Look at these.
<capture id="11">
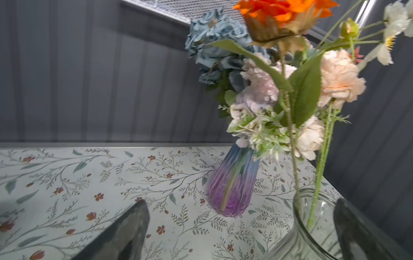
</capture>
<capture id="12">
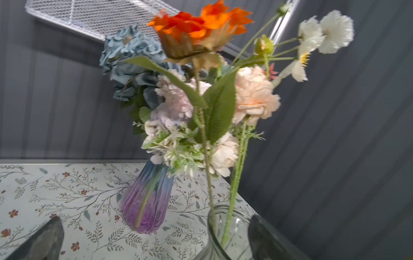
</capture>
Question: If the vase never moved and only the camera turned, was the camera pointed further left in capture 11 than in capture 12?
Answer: Yes.

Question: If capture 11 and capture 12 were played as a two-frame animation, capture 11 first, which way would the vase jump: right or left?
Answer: Left.

